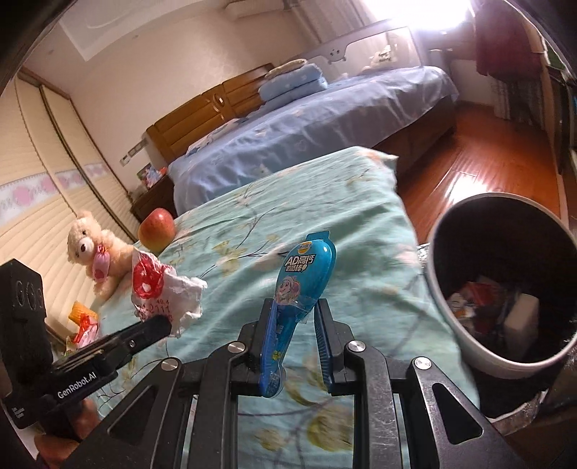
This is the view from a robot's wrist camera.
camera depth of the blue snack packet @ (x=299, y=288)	12 cm
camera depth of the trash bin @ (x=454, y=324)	12 cm
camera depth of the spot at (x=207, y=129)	211 cm
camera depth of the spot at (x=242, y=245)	29 cm
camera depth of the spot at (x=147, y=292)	14 cm
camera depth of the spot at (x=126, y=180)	189 cm
